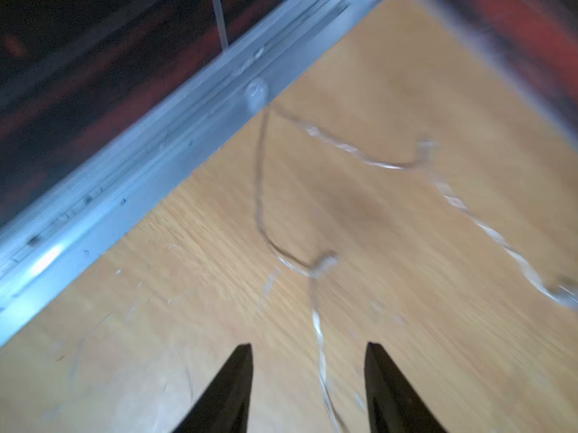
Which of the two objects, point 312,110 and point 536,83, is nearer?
point 312,110

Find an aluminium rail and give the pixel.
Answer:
[137,168]

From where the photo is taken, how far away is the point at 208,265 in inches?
7.23

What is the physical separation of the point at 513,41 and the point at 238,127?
0.283m

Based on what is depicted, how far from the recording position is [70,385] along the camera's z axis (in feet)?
0.538

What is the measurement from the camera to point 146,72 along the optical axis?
217 mm

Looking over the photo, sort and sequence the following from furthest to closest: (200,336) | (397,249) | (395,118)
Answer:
1. (395,118)
2. (397,249)
3. (200,336)

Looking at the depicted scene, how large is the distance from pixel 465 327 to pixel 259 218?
0.611ft

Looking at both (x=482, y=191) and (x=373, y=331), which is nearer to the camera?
(x=373, y=331)

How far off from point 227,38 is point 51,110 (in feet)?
0.520

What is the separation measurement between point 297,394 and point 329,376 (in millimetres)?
25

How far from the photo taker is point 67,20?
15.9 cm

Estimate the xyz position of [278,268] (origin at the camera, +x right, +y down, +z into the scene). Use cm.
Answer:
(-0.7, 3.8, 18.6)

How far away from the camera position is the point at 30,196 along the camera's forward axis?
0.210m

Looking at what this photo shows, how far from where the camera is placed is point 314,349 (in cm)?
17.7

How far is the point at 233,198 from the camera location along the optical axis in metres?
0.194

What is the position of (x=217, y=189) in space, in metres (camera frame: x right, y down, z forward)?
(-0.055, -0.019, 0.194)

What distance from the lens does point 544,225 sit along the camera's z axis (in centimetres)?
21.1
